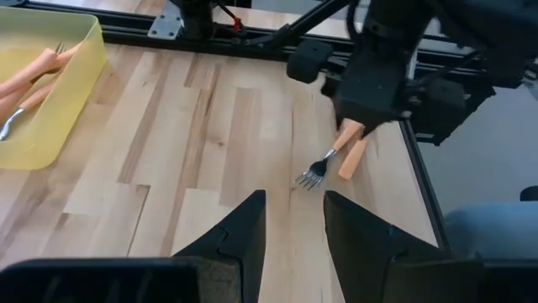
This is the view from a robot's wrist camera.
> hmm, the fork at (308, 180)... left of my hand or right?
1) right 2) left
1)
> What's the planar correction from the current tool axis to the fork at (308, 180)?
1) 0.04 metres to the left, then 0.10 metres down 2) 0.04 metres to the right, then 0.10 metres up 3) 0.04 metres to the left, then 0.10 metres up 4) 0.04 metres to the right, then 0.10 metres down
4)
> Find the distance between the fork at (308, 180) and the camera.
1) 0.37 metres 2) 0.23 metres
1)
